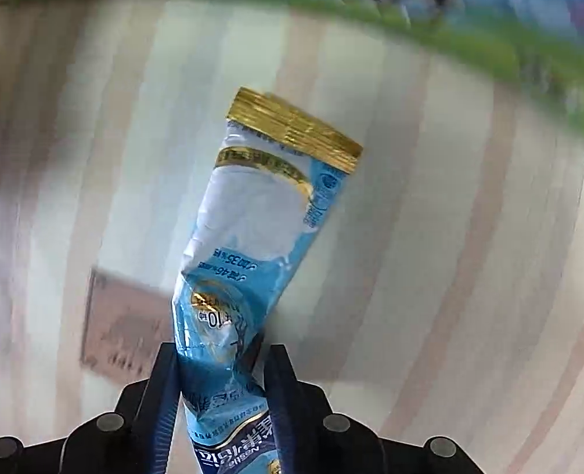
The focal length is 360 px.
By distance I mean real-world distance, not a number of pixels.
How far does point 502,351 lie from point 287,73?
0.121 metres

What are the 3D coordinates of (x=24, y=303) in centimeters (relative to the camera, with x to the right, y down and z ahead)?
(-11.0, 2.7, 11.6)

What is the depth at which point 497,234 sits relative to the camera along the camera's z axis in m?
0.107

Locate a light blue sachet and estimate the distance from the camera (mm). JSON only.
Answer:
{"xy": [262, 217], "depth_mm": 105}

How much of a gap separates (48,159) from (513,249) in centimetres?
17.1

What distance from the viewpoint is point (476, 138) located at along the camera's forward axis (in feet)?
0.341

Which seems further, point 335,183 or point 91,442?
point 335,183

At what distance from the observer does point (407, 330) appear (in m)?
0.112

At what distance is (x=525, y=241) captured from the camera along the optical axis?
107 mm

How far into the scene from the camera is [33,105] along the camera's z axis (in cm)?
10.7

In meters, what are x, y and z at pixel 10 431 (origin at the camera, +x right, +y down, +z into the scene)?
(-0.147, 0.106, 0.126)

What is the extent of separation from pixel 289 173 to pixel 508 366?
0.352 ft

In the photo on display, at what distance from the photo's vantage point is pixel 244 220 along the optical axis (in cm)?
10.4

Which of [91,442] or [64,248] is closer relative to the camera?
[91,442]

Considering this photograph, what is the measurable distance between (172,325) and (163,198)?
44 millimetres

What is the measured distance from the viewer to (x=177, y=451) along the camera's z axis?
12.2cm

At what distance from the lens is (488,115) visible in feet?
0.337
